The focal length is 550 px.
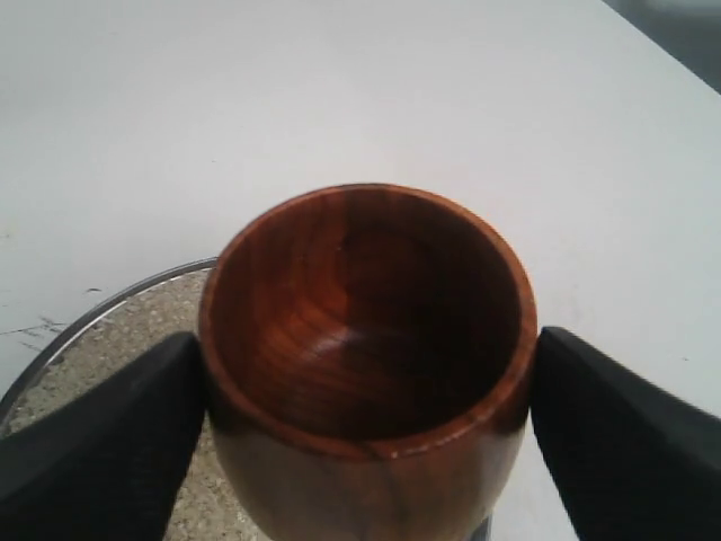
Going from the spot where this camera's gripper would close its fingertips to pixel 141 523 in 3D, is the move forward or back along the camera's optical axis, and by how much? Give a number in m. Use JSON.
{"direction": "back", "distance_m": 0.030}

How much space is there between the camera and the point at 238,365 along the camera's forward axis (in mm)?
122

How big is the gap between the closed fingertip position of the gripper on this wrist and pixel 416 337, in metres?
0.034

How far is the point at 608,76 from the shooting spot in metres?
0.487

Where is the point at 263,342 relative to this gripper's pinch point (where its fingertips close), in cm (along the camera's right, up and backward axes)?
(-2.5, 1.1, -1.5)

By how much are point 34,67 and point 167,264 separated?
293 mm

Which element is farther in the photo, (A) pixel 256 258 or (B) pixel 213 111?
(B) pixel 213 111

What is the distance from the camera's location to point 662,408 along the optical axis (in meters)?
0.083

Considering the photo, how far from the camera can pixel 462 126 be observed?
17.70 inches

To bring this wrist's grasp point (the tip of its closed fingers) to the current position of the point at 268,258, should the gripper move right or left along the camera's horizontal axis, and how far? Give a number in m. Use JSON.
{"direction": "left", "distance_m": 0.023}

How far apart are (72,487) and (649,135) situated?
465 mm

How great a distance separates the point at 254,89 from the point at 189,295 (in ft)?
0.811

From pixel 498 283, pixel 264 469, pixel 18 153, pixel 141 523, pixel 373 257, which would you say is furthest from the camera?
pixel 18 153

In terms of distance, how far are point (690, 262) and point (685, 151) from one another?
0.360 ft

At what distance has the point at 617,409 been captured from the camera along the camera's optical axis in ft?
0.284

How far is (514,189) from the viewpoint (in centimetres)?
40.4

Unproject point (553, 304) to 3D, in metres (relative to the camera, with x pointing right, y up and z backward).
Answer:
(0.119, -0.035, -0.342)

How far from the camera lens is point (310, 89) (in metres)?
0.488

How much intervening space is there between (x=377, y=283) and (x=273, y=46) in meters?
0.442

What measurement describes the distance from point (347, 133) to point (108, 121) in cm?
20.2

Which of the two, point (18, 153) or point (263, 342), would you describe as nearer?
point (263, 342)

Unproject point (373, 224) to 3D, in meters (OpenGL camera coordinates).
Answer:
(0.003, 0.006, -0.140)

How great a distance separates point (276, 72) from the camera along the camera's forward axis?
0.506 metres

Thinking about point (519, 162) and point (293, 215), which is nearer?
point (293, 215)

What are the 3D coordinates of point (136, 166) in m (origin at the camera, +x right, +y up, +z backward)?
(-0.172, 0.063, -0.432)

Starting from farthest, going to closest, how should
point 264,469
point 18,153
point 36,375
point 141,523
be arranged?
point 18,153 → point 36,375 → point 141,523 → point 264,469

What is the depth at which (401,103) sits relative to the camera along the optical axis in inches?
18.59
